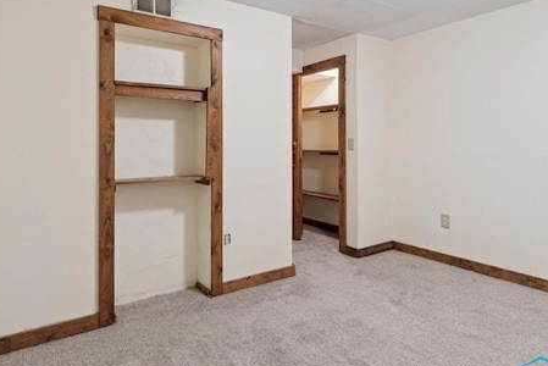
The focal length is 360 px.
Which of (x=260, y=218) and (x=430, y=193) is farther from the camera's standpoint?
(x=430, y=193)

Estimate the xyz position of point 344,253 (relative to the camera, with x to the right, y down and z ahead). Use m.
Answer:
(0.74, 0.73, 3.97)

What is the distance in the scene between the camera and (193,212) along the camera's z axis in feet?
9.76

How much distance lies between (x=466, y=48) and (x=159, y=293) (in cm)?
343

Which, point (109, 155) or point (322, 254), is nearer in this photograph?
point (109, 155)

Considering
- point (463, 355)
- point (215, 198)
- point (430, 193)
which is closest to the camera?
point (463, 355)

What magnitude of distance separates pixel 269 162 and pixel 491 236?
208cm

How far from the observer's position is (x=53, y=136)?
6.83ft

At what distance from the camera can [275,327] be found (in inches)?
92.8

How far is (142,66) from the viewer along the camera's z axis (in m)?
2.57

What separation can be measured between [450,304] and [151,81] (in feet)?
8.87

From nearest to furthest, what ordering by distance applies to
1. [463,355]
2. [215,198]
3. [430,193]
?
[463,355], [215,198], [430,193]

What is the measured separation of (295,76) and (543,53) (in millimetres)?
2362

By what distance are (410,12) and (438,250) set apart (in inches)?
89.6

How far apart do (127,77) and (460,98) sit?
2971mm

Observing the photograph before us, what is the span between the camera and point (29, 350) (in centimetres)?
205

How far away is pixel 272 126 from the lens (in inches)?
121

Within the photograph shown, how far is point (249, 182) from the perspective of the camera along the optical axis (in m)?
2.98

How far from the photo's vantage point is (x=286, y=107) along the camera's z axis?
124 inches

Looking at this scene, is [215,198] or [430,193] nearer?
[215,198]

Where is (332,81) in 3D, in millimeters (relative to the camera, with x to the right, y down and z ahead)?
(801, -1418, 4992)

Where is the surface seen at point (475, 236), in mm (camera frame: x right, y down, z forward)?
(1828, 472, 3476)

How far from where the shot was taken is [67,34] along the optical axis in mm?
2083
